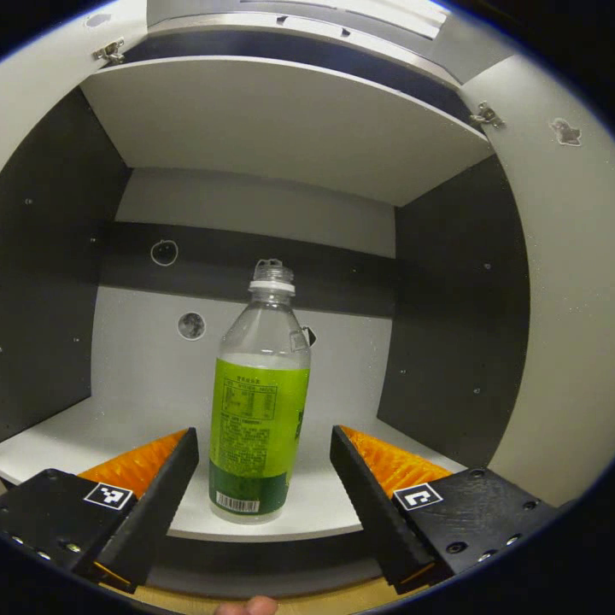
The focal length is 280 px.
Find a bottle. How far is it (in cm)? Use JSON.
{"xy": [262, 364], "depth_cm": 13.7}
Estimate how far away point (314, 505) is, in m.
0.172
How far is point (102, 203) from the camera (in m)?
0.291
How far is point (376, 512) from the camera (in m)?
0.069
